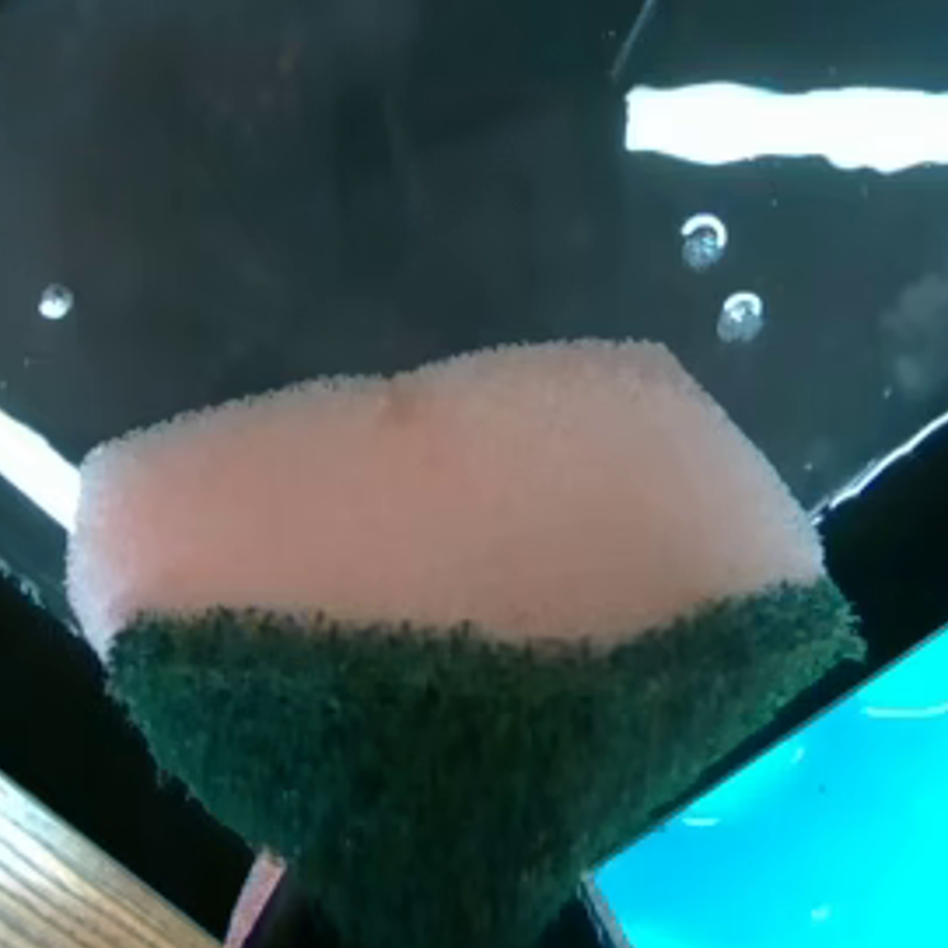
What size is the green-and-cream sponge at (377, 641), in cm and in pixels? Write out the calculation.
Real size ≈ 4.7 cm
Opposite edges: (201, 797), (684, 372)
Apparent size = √((684 - 201)² + (797 - 372)²) = 643 px
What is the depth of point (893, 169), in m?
0.193
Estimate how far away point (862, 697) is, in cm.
23.3
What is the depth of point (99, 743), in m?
0.225
